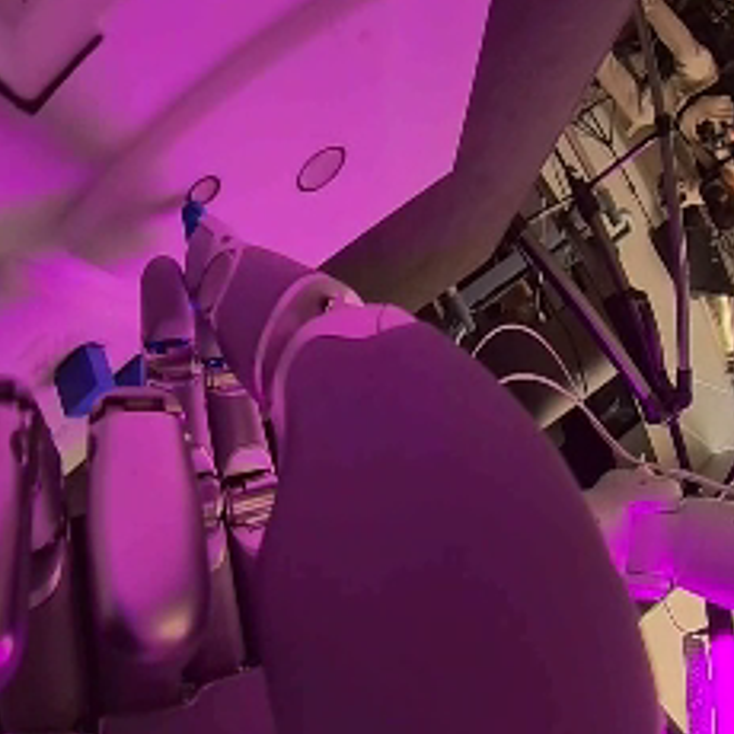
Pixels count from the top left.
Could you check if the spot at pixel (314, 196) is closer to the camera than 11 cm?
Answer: no
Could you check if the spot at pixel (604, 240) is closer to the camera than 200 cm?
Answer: yes
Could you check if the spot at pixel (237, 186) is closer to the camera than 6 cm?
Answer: no
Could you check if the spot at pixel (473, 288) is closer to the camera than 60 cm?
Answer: no
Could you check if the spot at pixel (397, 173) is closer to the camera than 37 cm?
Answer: yes
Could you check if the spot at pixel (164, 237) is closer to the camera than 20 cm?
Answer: yes
